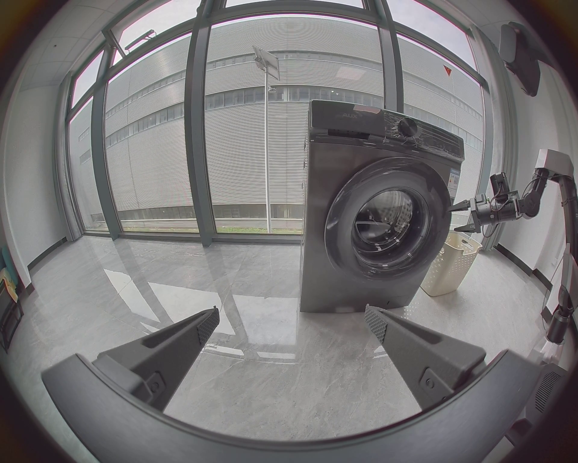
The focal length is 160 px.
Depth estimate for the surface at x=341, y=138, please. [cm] roughly 37.5 centimetres
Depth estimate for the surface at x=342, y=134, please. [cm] roughly 37.1 centimetres
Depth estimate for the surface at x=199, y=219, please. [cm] roughly 116.5 centimetres
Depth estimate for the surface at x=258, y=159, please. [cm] roughly 111.6 centimetres
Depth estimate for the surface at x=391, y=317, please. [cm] roughly 7.2 centimetres
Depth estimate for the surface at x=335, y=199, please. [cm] roughly 44.5 centimetres
